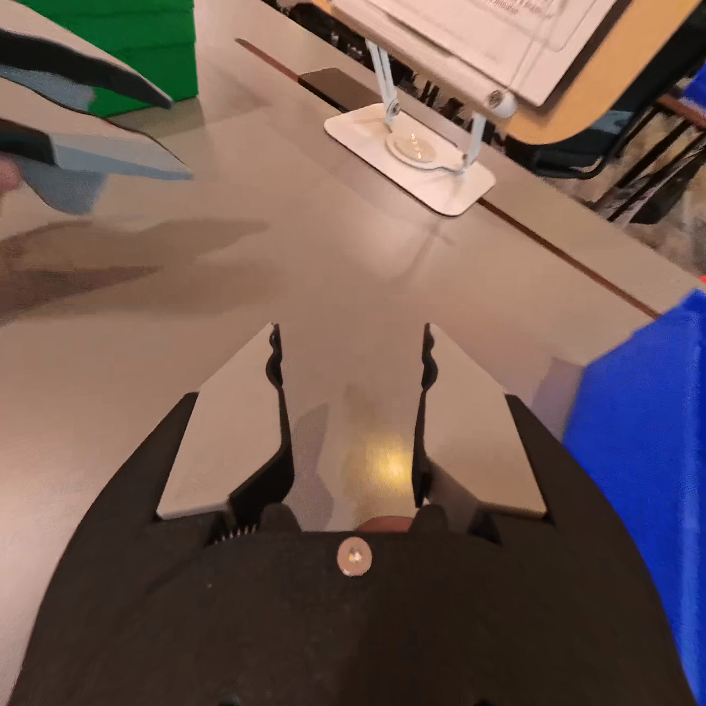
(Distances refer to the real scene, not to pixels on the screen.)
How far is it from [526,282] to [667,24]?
20.3 centimetres

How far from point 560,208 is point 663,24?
27.5 cm

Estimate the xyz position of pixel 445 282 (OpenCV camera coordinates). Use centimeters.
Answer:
(9.9, -7.5, 31.5)

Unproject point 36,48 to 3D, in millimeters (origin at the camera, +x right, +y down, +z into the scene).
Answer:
(-158, -152, 148)

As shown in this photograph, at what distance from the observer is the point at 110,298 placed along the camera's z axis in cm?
21.9

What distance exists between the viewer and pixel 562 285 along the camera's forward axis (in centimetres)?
36.1

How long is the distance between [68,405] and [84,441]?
27 mm

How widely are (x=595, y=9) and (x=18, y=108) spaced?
0.36 meters

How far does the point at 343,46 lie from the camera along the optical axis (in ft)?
7.30

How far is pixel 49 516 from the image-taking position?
15.5 centimetres

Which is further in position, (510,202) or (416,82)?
(416,82)

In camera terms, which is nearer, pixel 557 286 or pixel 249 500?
pixel 249 500

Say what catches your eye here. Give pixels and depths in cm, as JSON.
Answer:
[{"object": "green box", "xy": [126, 38], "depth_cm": 27.7}]

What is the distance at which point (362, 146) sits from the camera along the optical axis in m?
0.40

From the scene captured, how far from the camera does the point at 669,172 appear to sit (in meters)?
1.21

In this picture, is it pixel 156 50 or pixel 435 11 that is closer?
pixel 435 11

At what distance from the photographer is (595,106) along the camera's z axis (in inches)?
9.25

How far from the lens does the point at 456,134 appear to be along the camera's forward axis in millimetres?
495
